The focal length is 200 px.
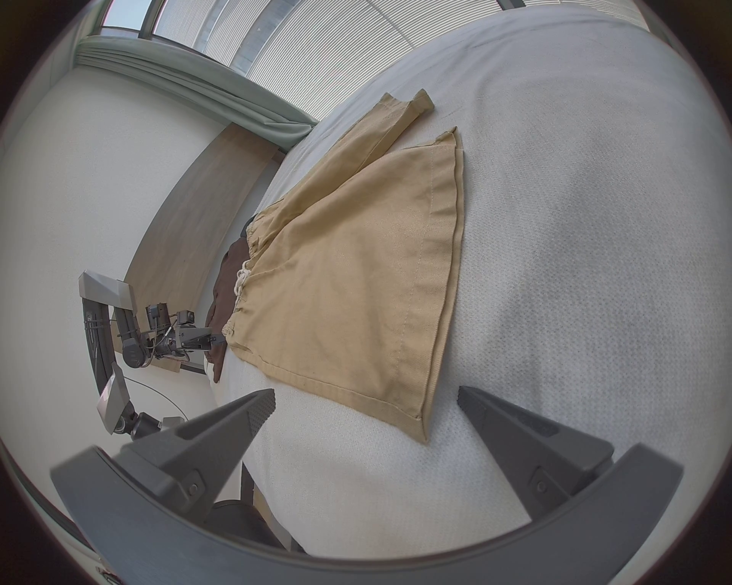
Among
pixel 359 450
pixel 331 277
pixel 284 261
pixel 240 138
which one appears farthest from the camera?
pixel 240 138

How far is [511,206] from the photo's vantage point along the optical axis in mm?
89

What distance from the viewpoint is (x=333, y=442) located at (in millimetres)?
125

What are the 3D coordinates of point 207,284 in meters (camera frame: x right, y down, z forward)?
(-0.771, -0.044, 0.815)

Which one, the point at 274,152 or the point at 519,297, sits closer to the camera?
the point at 519,297

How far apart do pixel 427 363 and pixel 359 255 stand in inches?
3.86

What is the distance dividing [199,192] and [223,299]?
0.79 m

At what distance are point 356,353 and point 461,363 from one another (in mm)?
68

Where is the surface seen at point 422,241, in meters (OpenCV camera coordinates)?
(0.038, -0.034, 0.123)

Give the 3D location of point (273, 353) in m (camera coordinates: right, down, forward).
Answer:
(-0.103, 0.068, 0.206)

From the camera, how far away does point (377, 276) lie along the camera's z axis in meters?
0.14

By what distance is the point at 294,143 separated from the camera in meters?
1.02

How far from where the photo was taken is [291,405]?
17.0cm

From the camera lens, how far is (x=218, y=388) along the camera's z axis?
420 mm

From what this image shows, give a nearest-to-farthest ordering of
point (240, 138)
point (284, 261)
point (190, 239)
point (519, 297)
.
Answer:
point (519, 297) < point (284, 261) < point (190, 239) < point (240, 138)

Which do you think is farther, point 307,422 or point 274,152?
point 274,152

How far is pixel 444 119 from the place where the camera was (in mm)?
156

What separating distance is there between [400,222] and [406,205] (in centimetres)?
1.6

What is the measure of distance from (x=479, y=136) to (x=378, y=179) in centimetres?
9.5

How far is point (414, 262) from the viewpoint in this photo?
12.2cm

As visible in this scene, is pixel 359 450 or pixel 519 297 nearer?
pixel 519 297

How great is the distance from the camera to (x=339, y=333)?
14.7 cm

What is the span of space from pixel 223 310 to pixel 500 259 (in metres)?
0.60
